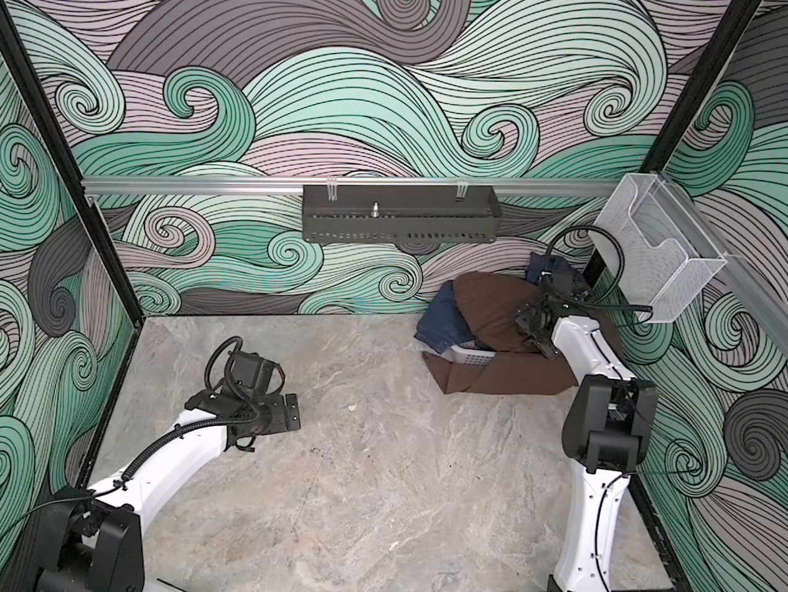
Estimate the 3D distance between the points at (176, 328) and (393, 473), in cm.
69.2
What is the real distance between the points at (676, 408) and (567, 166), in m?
0.547
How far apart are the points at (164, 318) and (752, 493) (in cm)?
130.7
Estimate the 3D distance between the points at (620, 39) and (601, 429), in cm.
68.1
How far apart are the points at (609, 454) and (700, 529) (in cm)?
40.7
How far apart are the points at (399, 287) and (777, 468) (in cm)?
82.0
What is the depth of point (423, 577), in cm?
81.8
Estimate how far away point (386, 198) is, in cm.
98.2
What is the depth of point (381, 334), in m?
1.214
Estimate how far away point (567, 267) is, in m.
1.142
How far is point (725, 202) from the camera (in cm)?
79.5
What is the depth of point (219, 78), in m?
0.834
